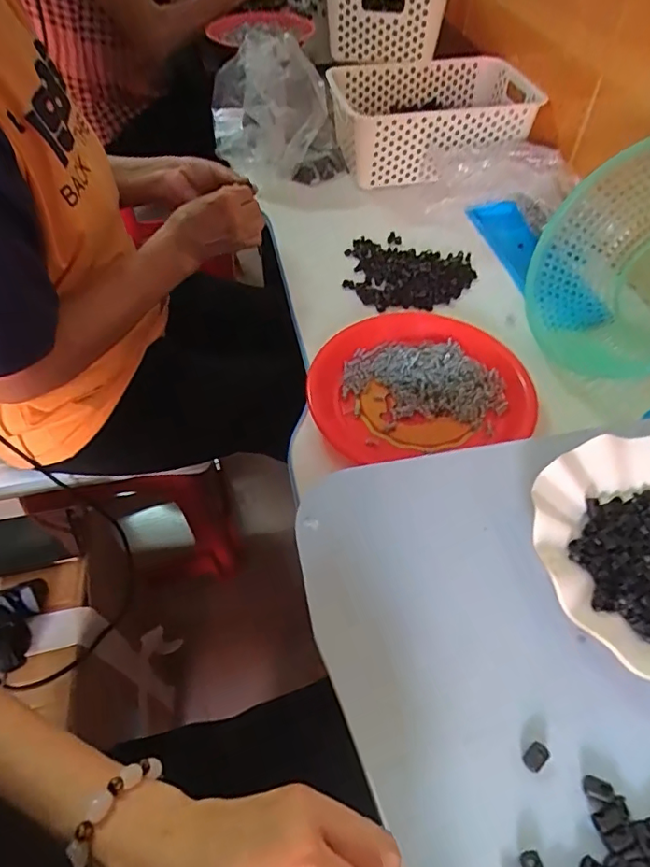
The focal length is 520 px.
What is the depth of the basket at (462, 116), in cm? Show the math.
Edges: (333, 115), (547, 100)
Actual span ≈ 35.2 cm
Span in pixels = √((547 − 333)² + (115 − 100)²) = 215 px
Depth = focal length × actual span / span in pixels = 520 × 35.2 / 215 = 85.1 cm
